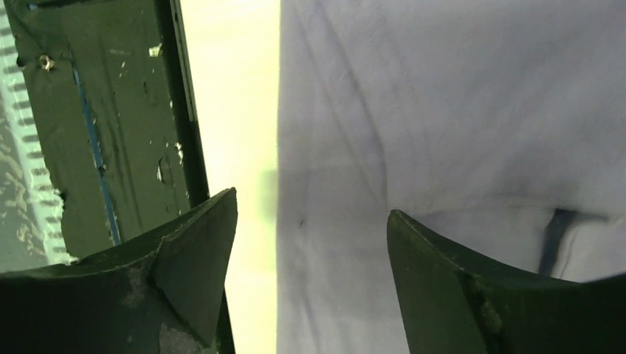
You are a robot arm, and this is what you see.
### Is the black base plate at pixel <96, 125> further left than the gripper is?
yes

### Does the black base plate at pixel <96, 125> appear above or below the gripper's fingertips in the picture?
The black base plate at pixel <96, 125> appears above the gripper's fingertips in the picture.

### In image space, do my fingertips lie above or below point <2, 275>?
In the picture, the fingertips are above point <2, 275>.

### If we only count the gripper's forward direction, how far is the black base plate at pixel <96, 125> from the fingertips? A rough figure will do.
7 cm or so.

